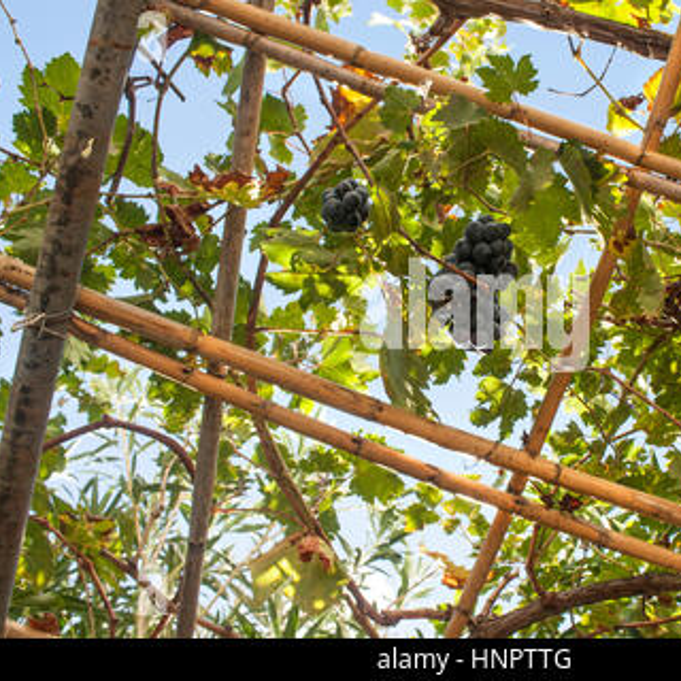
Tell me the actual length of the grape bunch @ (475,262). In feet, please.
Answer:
0.5 ft
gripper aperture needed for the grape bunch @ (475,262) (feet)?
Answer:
0.3 ft
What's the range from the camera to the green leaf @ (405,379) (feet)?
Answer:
5.2 ft
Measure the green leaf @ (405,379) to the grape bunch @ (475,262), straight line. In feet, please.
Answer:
0.6 ft
